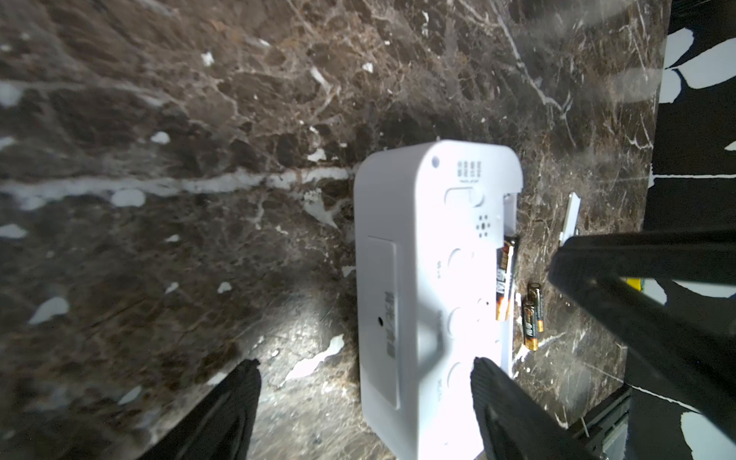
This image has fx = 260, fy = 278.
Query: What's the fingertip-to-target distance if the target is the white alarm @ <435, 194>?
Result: 66 millimeters away.
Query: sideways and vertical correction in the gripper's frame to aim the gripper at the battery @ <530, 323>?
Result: You'd move 153 millimeters right and 92 millimeters down.
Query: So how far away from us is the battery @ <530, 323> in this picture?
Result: 232 millimeters, roughly.
